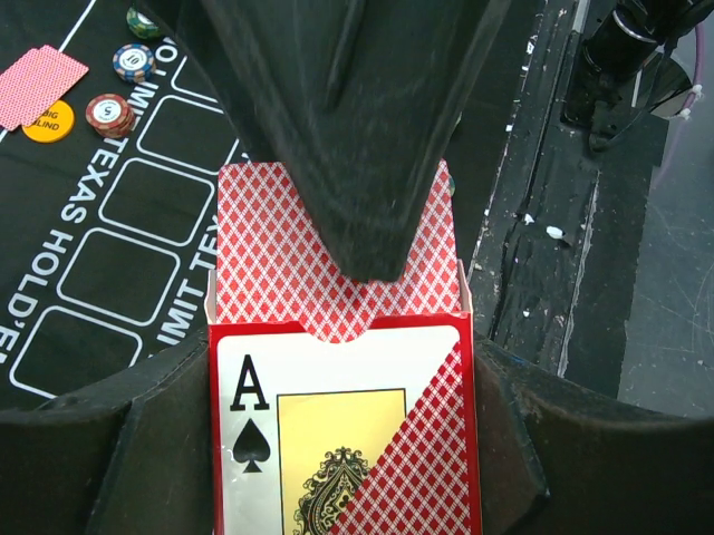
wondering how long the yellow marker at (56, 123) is roughly 4.7 cm
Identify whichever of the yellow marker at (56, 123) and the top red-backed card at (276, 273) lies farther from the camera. the yellow marker
